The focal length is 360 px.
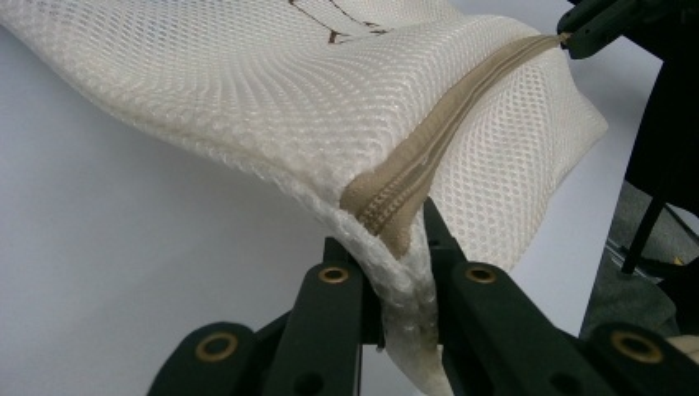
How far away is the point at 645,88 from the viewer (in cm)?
34.2

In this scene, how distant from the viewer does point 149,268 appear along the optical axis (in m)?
0.131

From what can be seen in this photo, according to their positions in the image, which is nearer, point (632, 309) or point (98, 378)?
point (98, 378)

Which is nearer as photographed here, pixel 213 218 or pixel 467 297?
pixel 467 297

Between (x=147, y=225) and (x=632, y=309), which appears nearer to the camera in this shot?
(x=147, y=225)

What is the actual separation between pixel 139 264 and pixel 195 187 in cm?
3.9

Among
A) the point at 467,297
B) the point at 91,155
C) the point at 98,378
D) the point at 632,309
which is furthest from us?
the point at 632,309

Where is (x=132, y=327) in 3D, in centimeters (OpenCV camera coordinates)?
(-7.3, 4.4, 12.0)

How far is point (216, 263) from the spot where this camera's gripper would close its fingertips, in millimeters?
69

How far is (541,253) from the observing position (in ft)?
0.618

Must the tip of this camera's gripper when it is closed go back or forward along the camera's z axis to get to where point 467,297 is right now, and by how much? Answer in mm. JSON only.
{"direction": "back", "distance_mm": 52}

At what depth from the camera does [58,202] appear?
0.134 meters

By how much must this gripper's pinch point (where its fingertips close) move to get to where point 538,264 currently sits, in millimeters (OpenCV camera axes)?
(88, 27, 70)

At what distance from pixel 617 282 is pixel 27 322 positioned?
35.5cm

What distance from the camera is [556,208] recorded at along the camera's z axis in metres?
0.212

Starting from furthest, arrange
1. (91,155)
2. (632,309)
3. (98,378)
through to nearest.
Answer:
1. (632,309)
2. (91,155)
3. (98,378)

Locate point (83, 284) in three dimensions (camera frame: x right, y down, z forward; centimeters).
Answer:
(-9.2, 3.0, 12.2)

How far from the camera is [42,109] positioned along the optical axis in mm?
152

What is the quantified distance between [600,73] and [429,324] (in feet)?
1.209

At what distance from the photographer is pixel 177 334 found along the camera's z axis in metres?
0.123

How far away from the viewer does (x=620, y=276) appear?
287 millimetres

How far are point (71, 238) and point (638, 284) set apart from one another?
0.379 metres

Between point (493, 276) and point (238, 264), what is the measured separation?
10.4 cm

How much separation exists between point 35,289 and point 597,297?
12.81 inches

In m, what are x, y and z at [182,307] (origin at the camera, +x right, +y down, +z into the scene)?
(-0.060, 0.039, 0.127)

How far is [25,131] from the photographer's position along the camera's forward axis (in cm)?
14.4

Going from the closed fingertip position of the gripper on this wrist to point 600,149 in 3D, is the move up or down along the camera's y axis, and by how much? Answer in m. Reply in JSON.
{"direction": "up", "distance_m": 0.043}
